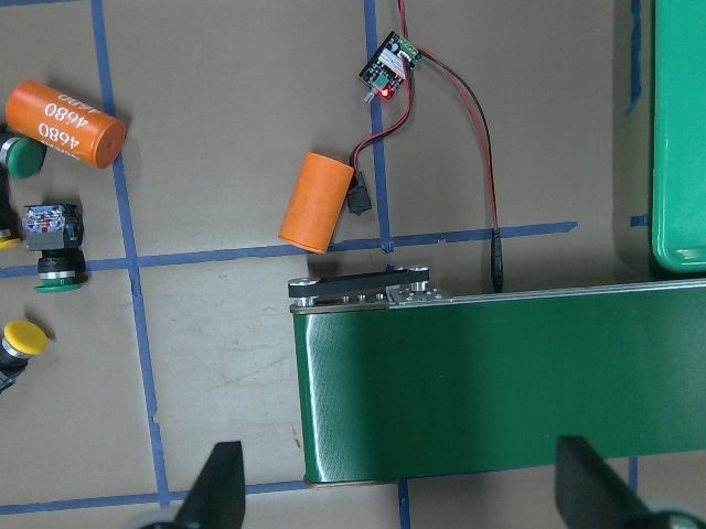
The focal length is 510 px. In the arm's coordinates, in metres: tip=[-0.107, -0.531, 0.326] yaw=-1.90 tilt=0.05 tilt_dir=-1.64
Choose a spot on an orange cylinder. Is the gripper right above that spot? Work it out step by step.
Orange cylinder: pixel (45, 115)
Spot straight below the gripper: (357, 305)
Gap right in the image ≈ -0.251 m
Gap up in the image ≈ 0.160 m
Image right, in the arm's axes = (cos(yaw), sin(yaw)) = (cos(-1.90), sin(-1.90)) = (-0.323, -0.946)
Image up, in the arm's axes = (-sin(yaw), cos(yaw)) = (0.946, -0.323)
Move = gap right * image right + gap up * image up = -0.251 * (-0.323, -0.946) + 0.160 * (0.946, -0.323) = (0.232, 0.186) m
Target = tip + move = (-0.107, -0.531) + (0.232, 0.186) = (0.125, -0.345) m
Distance to move = sqrt(0.232^2 + 0.186^2) = 0.297 m
Lined up (within 0.02 m)? 0.297 >= 0.02, so no
